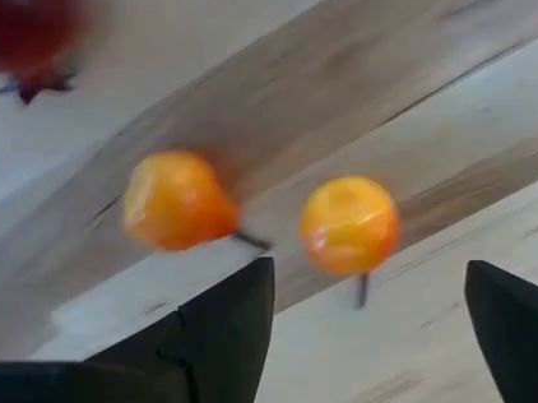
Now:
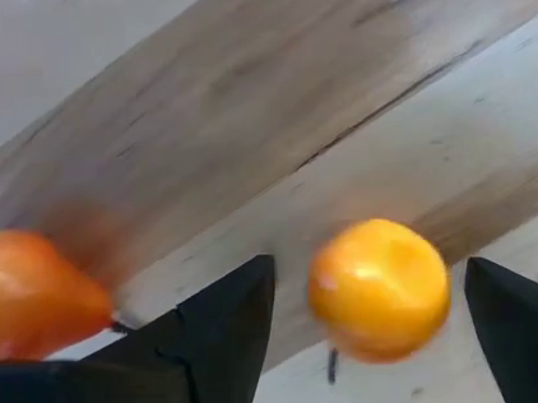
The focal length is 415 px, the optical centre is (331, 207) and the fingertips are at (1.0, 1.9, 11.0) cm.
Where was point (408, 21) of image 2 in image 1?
[473, 21]
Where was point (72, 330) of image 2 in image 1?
[212, 232]
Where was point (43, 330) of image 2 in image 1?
[196, 229]
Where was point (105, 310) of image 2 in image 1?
[233, 221]
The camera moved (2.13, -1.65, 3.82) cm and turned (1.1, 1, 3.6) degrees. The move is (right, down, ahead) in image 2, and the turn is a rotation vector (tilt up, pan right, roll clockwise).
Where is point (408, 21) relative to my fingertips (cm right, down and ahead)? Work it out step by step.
In image 1: (473, 21)
Lens distortion: small
With the camera's turn undone = (473, 21) rotated by (-1.1, -1, -3.6) degrees = (452, 23)
Shift in x = 452 - 408 = 44 px
Pixels from centre = 452 - 331 = 121 px
Depth = (focal length × move right - pixels from centre × move ahead) / shift = (415 × 2.13 - 121 × 3.82) / 44 = (883.95 - 462.22) / 44 = 421.73 / 44 = 9.6 cm
Right of the camera = (x - centre x) × depth / focal length = (408 - 331) × 9.6 / 415 = 1.8 cm
Down from the camera = (y - centre y) × depth / focal length = (21 - 207) × 9.6 / 415 = -4.3 cm
From the fingertips = (right, down, depth) - fingertips = (1.8, -4.3, 9.6) - (1.0, 1.9, 11.0) = (0.8, -6.2, -1.4) cm
Between the fingers? no
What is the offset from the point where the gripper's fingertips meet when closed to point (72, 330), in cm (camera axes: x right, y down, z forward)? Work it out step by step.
In image 1: (212, 232)
Lens distortion: small
With the camera's turn undone = (212, 232) rotated by (-1.1, -1, -3.6) degrees = (206, 248)
Shift in x = 206 - 72 = 134 px
Pixels from centre = 206 - 331 = -125 px
Depth = (focal length × move right - pixels from centre × move ahead) / shift = (415 × 2.13 - (-125) × 3.82) / 134 = (883.95 - (-477.5)) / 134 = 1361.45 / 134 = 10.2 cm
Right of the camera = (x - centre x) × depth / focal length = (72 - 331) × 10.2 / 415 = -6.4 cm
Down from the camera = (y - centre y) × depth / focal length = (330 - 207) × 10.2 / 415 = 3.0 cm
From the fingertips = (right, down, depth) - fingertips = (-6.4, 3.0, 10.2) - (1.0, 1.9, 11.0) = (-7.4, 1.1, -0.8) cm
Between the fingers? no
